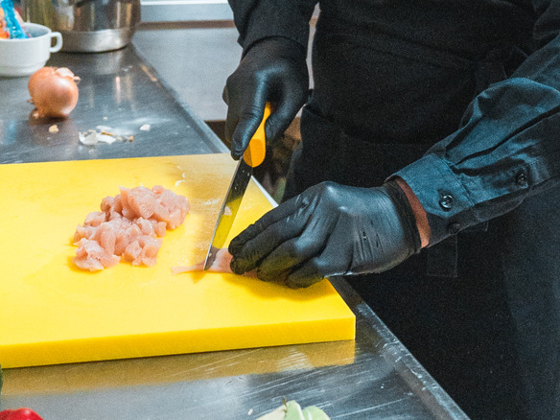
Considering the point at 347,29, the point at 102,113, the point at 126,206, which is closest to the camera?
the point at 126,206

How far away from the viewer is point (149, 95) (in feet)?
6.06

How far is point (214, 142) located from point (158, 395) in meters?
0.83

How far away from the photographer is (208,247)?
114cm

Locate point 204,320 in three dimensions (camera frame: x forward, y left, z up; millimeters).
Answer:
(932, 96, -141)

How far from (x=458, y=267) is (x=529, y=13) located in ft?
1.53

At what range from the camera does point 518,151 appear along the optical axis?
103 centimetres

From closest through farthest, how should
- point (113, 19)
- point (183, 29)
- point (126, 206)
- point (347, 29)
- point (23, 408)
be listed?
point (23, 408)
point (126, 206)
point (347, 29)
point (113, 19)
point (183, 29)

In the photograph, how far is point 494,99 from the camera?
1.06m

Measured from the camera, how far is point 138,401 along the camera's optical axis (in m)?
0.82

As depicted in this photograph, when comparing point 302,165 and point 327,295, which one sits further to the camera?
point 302,165

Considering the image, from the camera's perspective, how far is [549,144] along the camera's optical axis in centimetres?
103

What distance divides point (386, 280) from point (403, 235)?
0.47 metres

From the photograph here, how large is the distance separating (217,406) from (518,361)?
726mm

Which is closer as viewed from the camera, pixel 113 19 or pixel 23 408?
pixel 23 408

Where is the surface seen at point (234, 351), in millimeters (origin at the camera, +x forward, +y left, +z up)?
(937, 58, -180)

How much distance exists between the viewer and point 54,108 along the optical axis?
161cm

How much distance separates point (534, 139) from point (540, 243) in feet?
1.13

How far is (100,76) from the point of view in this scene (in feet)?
6.46

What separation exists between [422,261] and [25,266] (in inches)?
30.2

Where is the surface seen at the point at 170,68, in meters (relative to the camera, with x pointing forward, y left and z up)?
(2.25, 0.34, 0.43)

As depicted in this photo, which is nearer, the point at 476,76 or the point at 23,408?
the point at 23,408

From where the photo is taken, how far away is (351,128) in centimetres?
150
